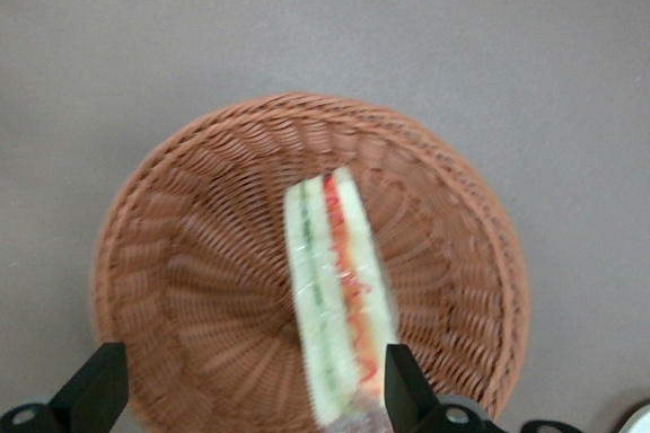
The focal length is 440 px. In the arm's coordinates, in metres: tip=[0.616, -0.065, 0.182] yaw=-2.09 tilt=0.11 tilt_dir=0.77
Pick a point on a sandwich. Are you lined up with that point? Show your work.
Sandwich: at (336, 294)
Spot straight below the gripper: (288, 275)
Offset right in the image ≈ 0.028 m
Offset up in the image ≈ -0.006 m
Image right, in the arm's axes = (cos(yaw), sin(yaw)) = (cos(-2.09), sin(-2.09)) = (-0.496, -0.868)
Image up, in the arm's axes = (-sin(yaw), cos(yaw)) = (0.868, -0.496)
Move = offset right × image right + offset up × image up = 0.028 × (-0.496, -0.868) + (-0.006) × (0.868, -0.496) = (-0.019, -0.021) m
New position = tip + move = (0.616, -0.065) + (-0.019, -0.021) = (0.597, -0.086) m
Length of the move = √((-0.019)² + (-0.021)²) = 0.028 m
Lined up (within 0.02 m)? 0.028 ≥ 0.02, so no
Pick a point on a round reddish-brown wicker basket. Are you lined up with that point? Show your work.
Round reddish-brown wicker basket: at (210, 272)
Spot straight below the gripper: (288, 275)
Offset right in the image ≈ -0.068 m
Offset up in the image ≈ -0.018 m
Image right, in the arm's axes = (cos(yaw), sin(yaw)) = (cos(-2.09), sin(-2.09)) = (-0.496, -0.868)
Image up, in the arm's axes = (-sin(yaw), cos(yaw)) = (0.868, -0.496)
Move = offset right × image right + offset up × image up = -0.068 × (-0.496, -0.868) + (-0.018) × (0.868, -0.496) = (0.018, 0.068) m
New position = tip + move = (0.616, -0.065) + (0.018, 0.068) = (0.634, 0.003) m
Length of the move = √(0.018² + 0.068²) = 0.070 m
Lined up (within 0.02 m)? 0.070 ≥ 0.02, so no
